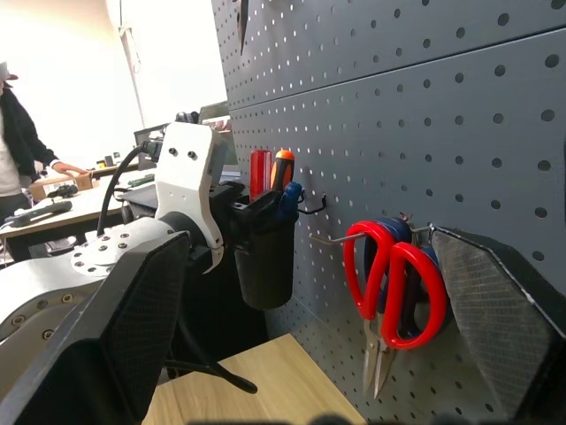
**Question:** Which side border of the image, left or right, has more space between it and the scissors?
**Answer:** Left

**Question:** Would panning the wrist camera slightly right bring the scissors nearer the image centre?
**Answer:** Yes

